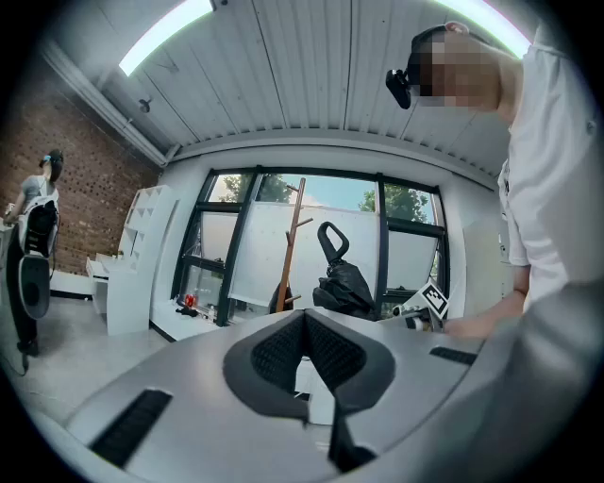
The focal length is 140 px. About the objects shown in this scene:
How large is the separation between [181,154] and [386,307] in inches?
149.90

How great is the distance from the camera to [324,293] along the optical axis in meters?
0.266

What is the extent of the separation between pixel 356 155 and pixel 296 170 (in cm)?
82.9

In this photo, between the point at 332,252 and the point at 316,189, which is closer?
the point at 332,252

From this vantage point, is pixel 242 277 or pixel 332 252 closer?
pixel 332 252

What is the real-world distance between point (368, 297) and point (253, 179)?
6.786 feet

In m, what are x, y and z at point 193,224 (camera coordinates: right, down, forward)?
(-1.674, -0.243, 1.868)

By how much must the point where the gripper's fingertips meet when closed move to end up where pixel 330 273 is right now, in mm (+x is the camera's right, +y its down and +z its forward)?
(50, 16, 179)

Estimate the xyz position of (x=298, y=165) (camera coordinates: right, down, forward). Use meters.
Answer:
(-0.060, -1.051, 1.872)

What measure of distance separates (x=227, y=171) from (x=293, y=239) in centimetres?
213.9

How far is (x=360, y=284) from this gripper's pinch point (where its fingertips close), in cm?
16.3

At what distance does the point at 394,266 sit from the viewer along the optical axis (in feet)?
4.904

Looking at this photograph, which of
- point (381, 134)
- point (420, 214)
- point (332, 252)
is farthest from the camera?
point (420, 214)

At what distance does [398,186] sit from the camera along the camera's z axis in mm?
1705

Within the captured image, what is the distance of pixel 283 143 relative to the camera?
1619 mm

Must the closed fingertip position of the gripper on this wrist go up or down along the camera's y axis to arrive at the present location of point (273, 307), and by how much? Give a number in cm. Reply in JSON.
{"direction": "down", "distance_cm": 29.4}

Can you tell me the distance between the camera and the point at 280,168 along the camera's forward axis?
1.940 metres

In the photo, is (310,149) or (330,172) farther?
(330,172)

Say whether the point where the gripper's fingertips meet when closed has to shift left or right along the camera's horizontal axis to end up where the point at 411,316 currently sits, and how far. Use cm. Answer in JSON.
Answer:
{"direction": "right", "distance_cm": 16.8}

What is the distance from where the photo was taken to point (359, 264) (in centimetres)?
151.6

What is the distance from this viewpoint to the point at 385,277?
4.484 feet

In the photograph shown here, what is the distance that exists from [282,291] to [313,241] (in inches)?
40.76

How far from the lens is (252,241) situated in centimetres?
172.9

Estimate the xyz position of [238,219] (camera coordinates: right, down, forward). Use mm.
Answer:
(-837, -266, 1738)

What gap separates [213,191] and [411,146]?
2976 millimetres

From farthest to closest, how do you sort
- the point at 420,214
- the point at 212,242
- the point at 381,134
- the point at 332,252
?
the point at 212,242, the point at 420,214, the point at 381,134, the point at 332,252

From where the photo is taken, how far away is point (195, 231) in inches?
75.50
